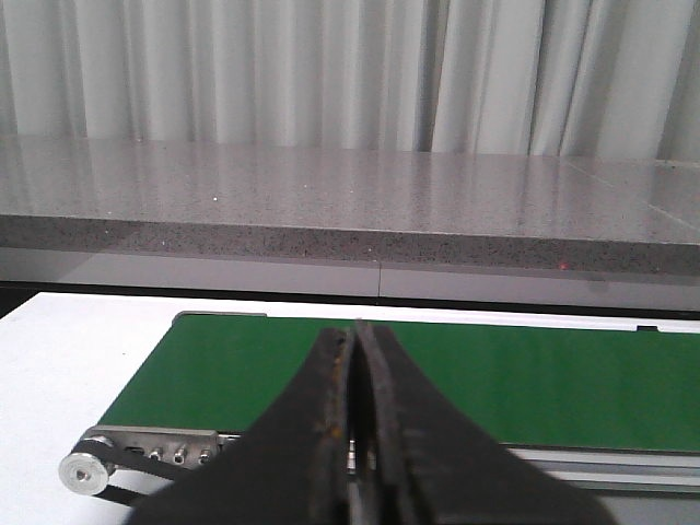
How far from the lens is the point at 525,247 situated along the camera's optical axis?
0.611 metres

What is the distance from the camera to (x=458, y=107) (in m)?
1.035

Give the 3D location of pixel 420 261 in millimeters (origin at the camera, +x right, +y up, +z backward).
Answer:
(81, -28, -625)

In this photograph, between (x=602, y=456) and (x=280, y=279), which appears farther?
(x=280, y=279)

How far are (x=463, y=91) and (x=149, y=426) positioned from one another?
872mm

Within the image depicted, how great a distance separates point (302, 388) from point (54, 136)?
4.004 feet

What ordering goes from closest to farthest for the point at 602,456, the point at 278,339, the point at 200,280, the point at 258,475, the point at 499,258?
1. the point at 258,475
2. the point at 602,456
3. the point at 278,339
4. the point at 499,258
5. the point at 200,280

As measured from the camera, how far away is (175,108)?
3.541 feet

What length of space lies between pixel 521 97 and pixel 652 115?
26.2 cm

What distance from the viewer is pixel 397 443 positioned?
0.074m

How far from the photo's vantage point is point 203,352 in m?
0.404

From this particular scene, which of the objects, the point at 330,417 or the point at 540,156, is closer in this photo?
the point at 330,417

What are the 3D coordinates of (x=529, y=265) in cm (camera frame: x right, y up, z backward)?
(20.6, -3.1, -61.8)

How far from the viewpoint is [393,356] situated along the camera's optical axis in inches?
4.04

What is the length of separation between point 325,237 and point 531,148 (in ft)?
2.066

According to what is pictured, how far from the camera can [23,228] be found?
0.637 m

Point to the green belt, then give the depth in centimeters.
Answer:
[461, 377], 37.9 centimeters

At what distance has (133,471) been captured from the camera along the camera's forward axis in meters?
0.296
